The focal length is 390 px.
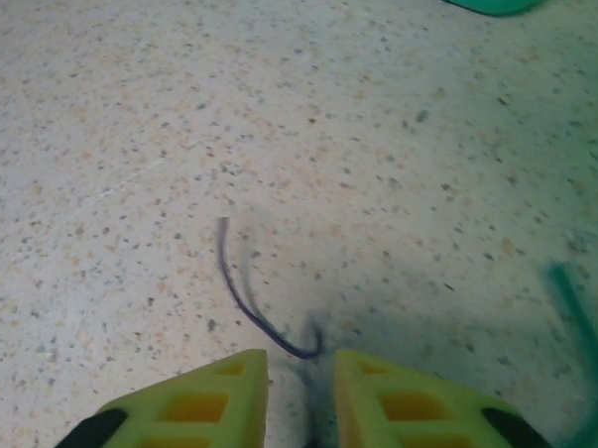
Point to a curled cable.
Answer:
(234, 292)

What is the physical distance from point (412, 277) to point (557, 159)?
0.193ft

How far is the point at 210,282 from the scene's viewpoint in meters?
0.139

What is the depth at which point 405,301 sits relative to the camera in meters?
0.118

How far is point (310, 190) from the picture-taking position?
0.141 meters

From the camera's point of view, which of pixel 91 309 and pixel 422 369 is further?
pixel 91 309

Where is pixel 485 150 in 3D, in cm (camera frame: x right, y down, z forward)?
(6.2, -2.5, 12.9)

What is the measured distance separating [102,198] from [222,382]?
0.126 metres

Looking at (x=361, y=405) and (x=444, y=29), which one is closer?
(x=361, y=405)

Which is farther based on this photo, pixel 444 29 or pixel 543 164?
pixel 444 29

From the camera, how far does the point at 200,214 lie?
5.94 inches

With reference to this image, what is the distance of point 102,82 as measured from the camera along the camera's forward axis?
0.198 m

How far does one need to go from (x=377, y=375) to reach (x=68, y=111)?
0.201 meters

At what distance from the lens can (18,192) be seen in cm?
18.6

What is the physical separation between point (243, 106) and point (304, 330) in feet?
0.319

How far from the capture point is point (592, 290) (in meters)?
0.106

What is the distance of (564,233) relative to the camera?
0.113m

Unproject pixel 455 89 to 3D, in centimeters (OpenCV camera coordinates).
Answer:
(5.7, -4.9, 14.0)
